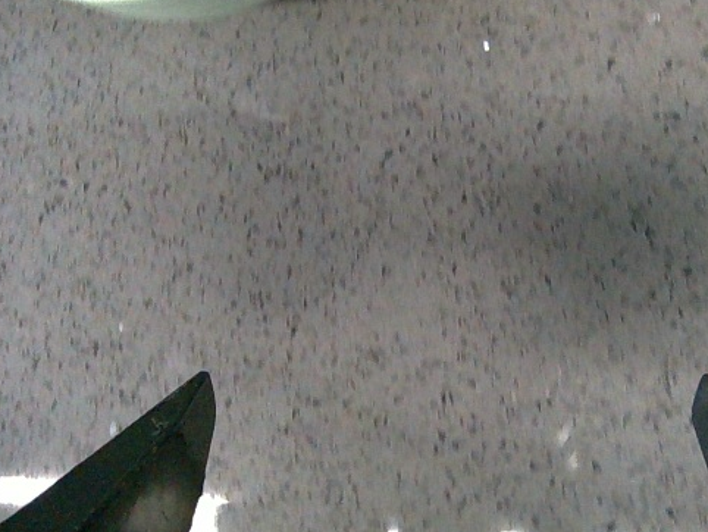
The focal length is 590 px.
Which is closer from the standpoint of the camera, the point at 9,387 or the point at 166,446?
the point at 166,446

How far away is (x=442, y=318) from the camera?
180mm

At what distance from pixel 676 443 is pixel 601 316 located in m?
0.041

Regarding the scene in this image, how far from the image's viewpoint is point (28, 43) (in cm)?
21.9

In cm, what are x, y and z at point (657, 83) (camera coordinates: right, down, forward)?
(8.9, -5.4, 16.4)

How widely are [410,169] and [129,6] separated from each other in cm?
8.8

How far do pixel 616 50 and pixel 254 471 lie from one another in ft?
0.570

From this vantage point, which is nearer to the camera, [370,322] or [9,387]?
[370,322]

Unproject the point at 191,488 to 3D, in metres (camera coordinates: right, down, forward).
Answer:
(-0.025, 0.034, 0.093)

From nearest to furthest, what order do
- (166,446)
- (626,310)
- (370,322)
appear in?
(166,446), (626,310), (370,322)

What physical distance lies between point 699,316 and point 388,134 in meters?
0.107

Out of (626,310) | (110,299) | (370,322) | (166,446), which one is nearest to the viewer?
(166,446)

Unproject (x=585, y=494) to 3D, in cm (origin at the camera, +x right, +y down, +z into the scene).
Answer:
(6.8, 6.7, 16.8)

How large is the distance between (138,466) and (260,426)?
12.1 cm

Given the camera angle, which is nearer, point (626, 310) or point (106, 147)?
point (626, 310)

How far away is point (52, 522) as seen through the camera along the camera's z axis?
68mm

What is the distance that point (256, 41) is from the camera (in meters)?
0.196

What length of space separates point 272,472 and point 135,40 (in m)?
0.155

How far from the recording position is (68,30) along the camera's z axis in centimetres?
21.5

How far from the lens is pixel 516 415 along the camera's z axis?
0.174 meters

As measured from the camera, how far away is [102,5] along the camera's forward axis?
147 millimetres

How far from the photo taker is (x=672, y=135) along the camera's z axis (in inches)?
6.41

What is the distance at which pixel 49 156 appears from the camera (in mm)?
216
